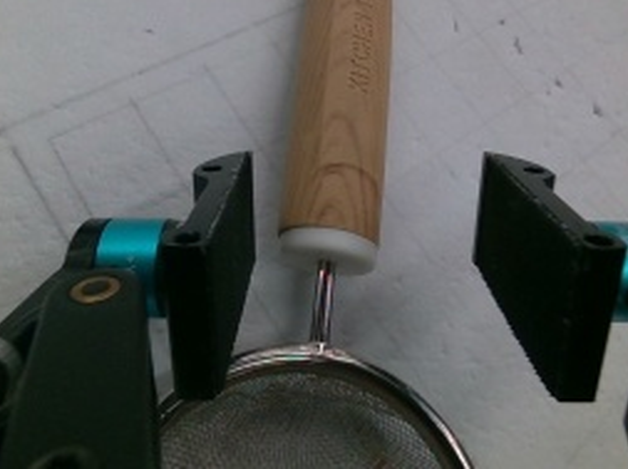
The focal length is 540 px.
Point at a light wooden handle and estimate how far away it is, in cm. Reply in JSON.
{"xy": [348, 85], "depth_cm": 11.7}
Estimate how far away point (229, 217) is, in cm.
7.9
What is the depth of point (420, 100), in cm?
14.4
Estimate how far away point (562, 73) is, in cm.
16.2
